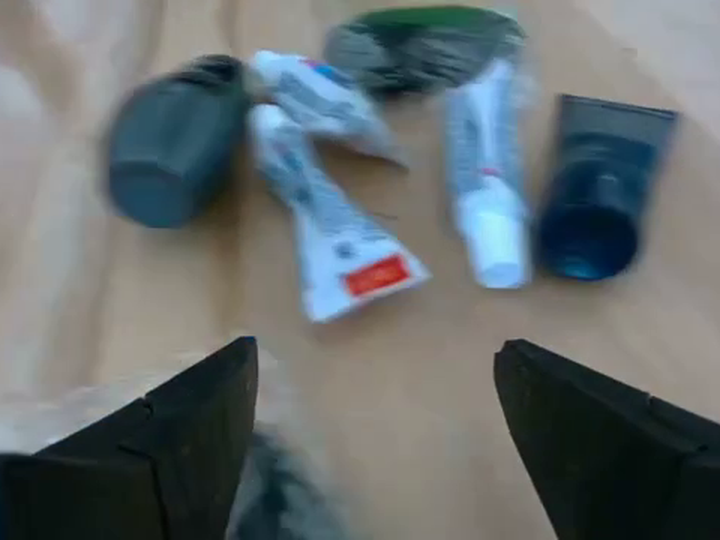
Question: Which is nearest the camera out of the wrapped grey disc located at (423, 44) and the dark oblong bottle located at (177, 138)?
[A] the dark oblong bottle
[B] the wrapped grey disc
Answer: [A]

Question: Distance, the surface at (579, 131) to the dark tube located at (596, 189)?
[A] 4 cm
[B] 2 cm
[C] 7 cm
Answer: [A]

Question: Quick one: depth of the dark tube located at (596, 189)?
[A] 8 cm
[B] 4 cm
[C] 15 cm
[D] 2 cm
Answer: [C]

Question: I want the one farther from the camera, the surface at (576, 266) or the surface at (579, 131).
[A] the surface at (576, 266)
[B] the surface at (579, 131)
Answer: [B]

